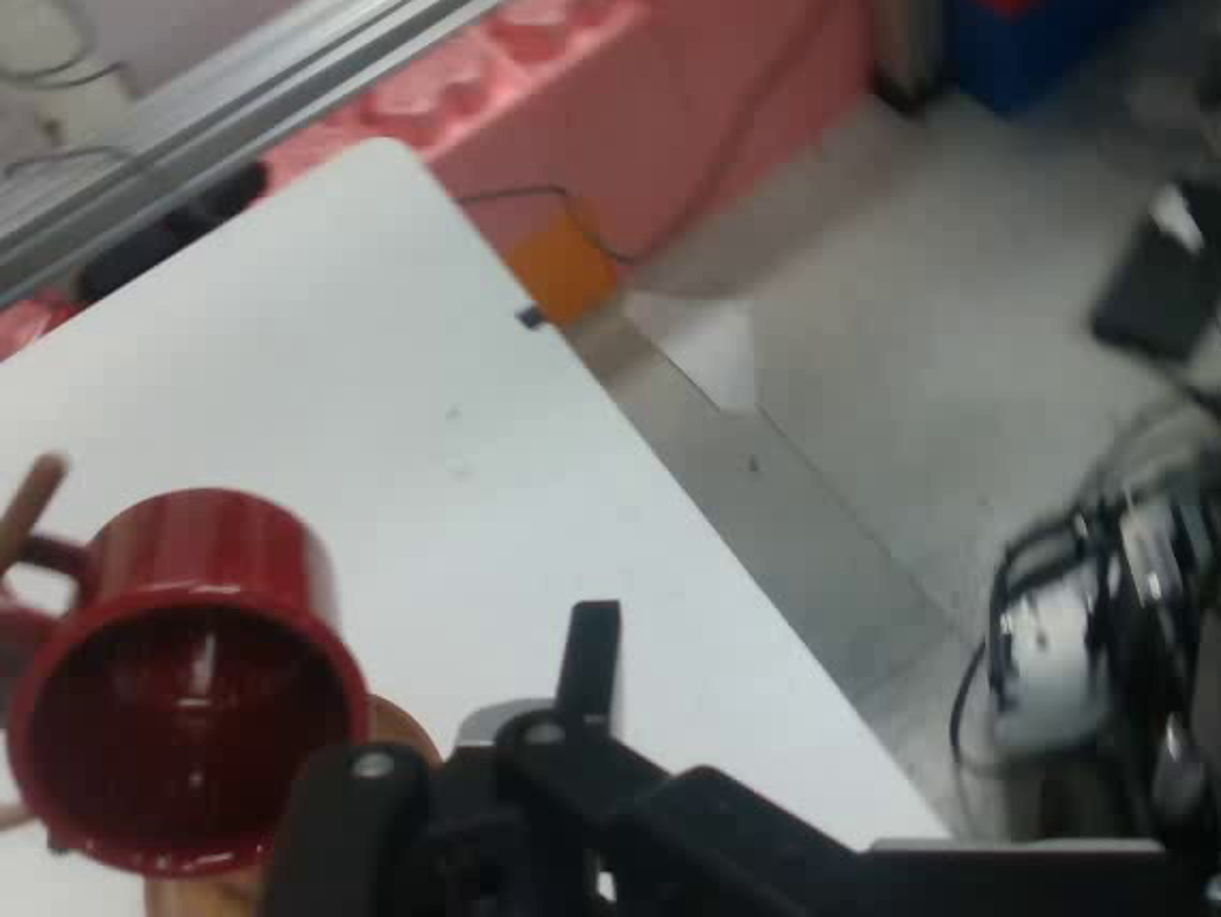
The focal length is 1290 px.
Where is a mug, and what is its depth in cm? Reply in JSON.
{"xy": [174, 701], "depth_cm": 44.9}
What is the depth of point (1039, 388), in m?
1.327
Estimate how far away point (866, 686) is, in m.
1.204
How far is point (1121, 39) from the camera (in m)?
1.557
